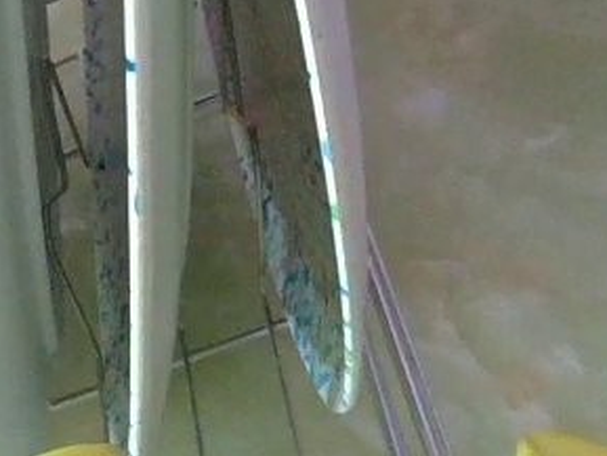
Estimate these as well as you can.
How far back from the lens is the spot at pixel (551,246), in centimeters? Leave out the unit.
27.9
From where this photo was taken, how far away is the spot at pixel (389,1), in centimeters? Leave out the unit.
36.3
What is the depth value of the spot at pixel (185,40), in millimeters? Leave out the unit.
101
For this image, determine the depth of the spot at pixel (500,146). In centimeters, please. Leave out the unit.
30.6
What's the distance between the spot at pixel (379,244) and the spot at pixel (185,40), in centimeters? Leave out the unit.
20.6
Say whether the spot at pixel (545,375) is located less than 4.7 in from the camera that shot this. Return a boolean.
false
